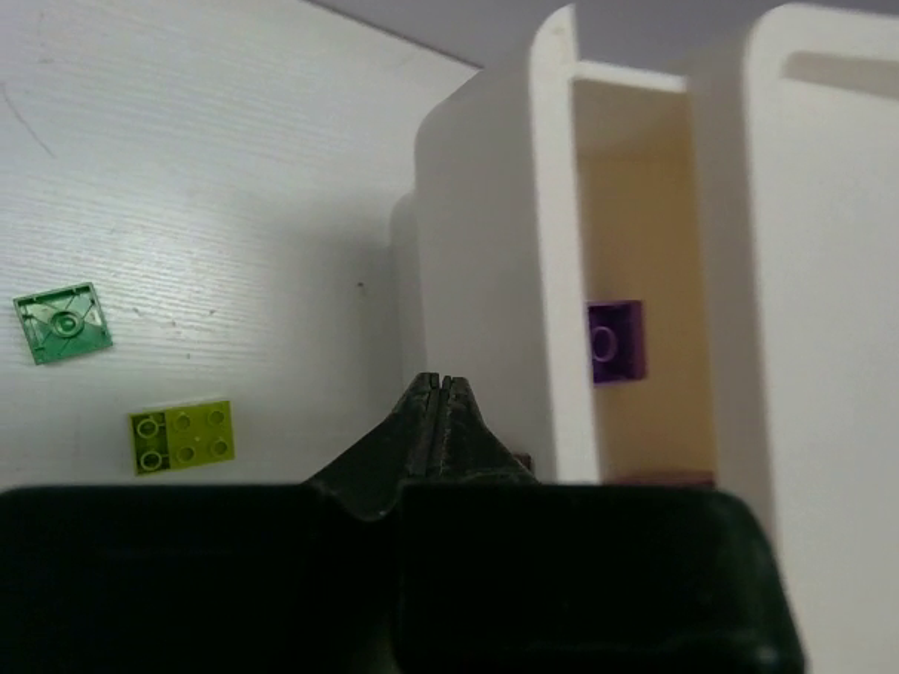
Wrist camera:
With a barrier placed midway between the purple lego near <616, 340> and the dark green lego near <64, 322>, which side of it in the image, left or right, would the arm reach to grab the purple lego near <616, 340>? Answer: right
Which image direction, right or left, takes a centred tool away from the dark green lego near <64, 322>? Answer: right
